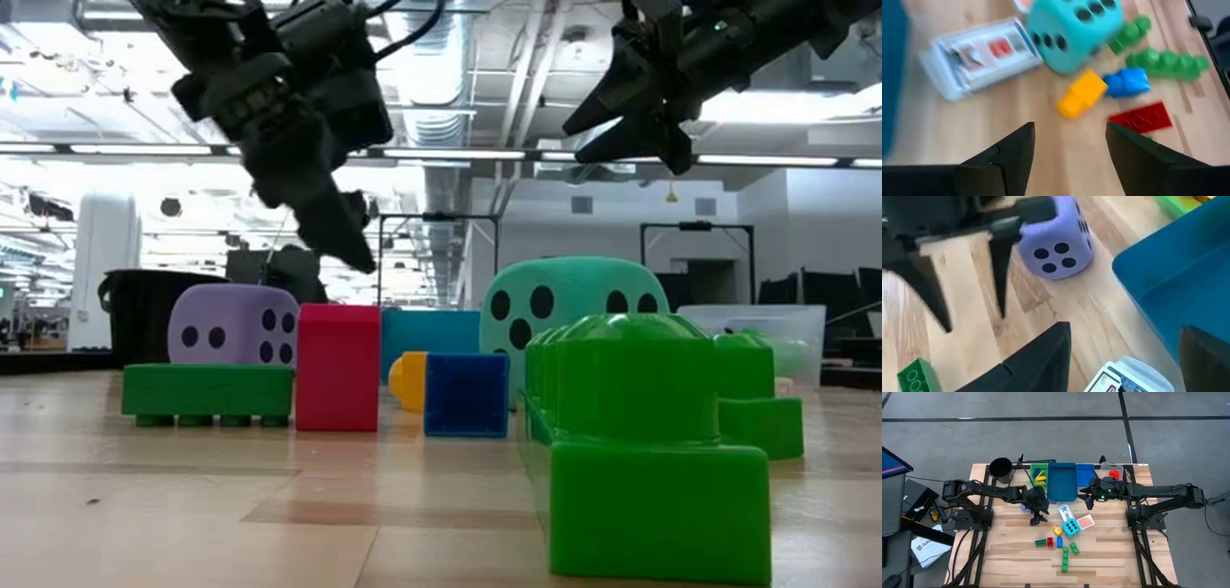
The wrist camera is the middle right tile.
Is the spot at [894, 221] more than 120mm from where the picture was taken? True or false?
True
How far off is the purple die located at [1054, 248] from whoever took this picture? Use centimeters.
Maybe 38.5cm.
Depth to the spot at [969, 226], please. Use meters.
It's about 0.281m away.
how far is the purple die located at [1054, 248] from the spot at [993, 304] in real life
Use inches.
It comes to 4.9in.
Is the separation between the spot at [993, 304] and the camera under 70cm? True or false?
True
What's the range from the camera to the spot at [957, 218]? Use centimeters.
25.5cm from the camera.
